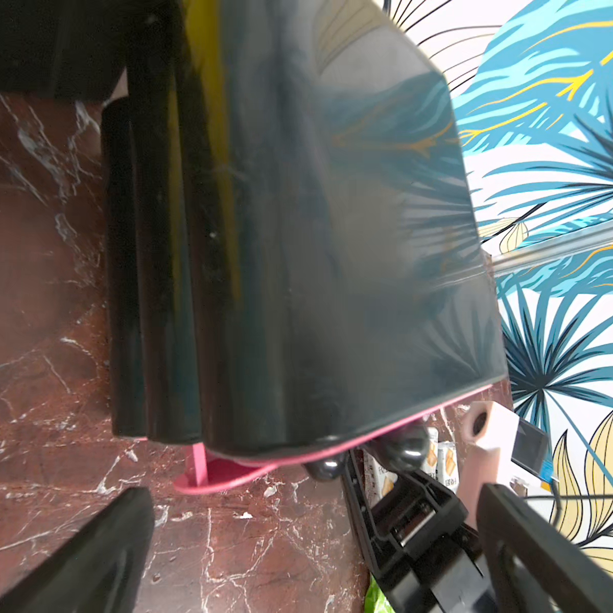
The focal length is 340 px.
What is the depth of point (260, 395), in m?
0.105
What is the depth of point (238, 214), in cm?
11.7
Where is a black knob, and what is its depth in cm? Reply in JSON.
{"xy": [398, 448], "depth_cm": 16.6}
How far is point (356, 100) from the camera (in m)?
0.155
